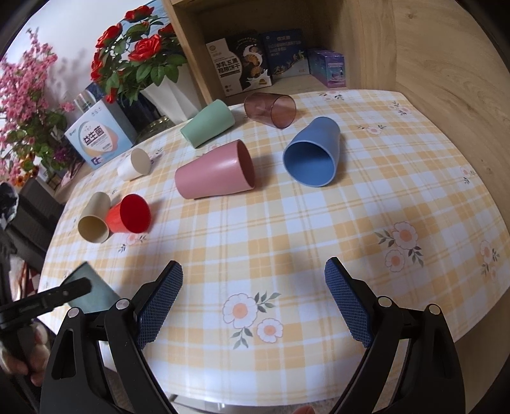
Can the hand, opened 3 cm, get around the pink cup seen at (x=223, y=171)? Answer: No
What's the length of the vector from the teal cup seen at (x=215, y=118) to the white vase seen at (x=178, y=101) (centimeters)? Answer: Around 17.3 cm
Tell me the distance from the viewpoint to the white vase. Answer in centimeters. Answer: Around 43.4 cm
